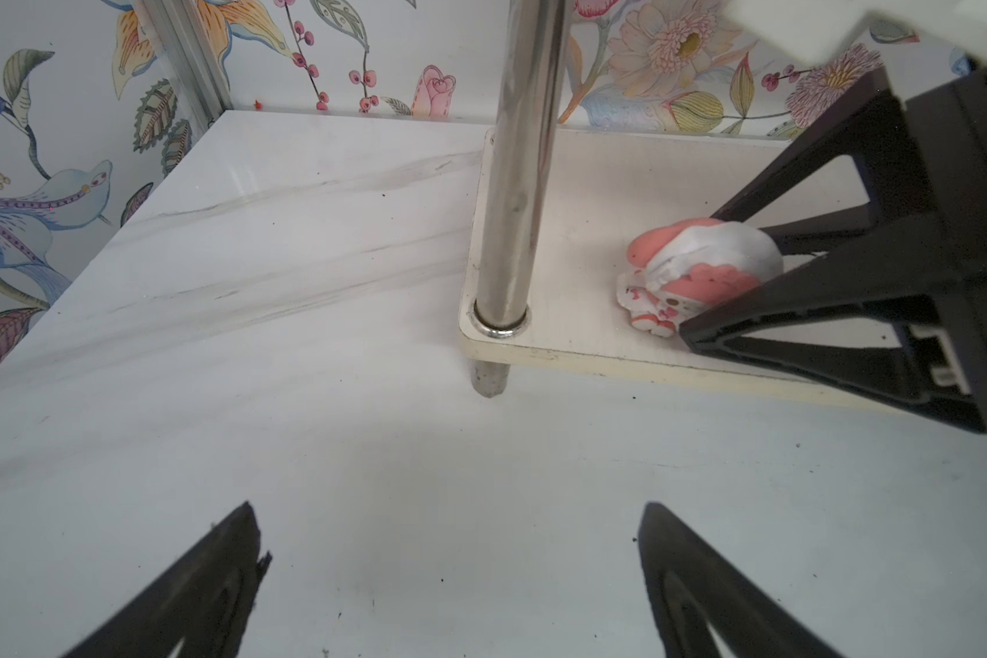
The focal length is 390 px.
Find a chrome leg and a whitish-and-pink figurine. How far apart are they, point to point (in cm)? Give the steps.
Chrome leg: at (501, 305), depth ≈ 18.5 cm
Whitish-and-pink figurine: at (699, 261), depth ≈ 15.7 cm
Offset across the image ≈ 7.8 cm
Depth offset = 18.5 − 15.7 = 2.8 cm
Distance = √(offset across the image² + depth offset²) = √(7.8² + 2.8²) = 8.3 cm
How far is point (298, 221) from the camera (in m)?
0.345
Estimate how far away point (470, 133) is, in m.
0.434
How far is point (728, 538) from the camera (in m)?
0.199
